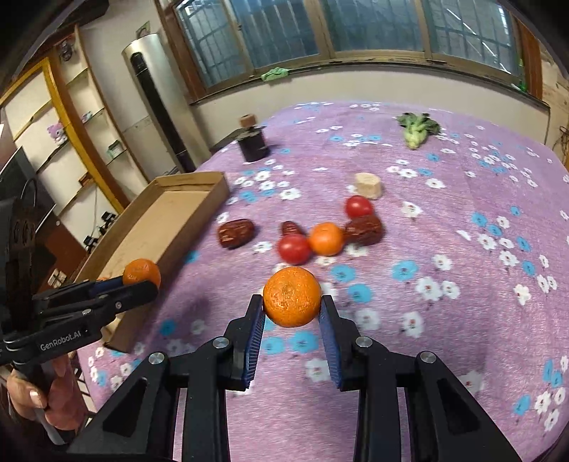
- distance camera the spot at pixel (158, 106)
Use centimetres. Number only.
= 128.6
- distance camera the spot at pixel (390, 152)
Use centimetres. Number only.
= 31.4
- distance camera the spot at pixel (397, 131)
Use centimetres. Number only.
= 36.6
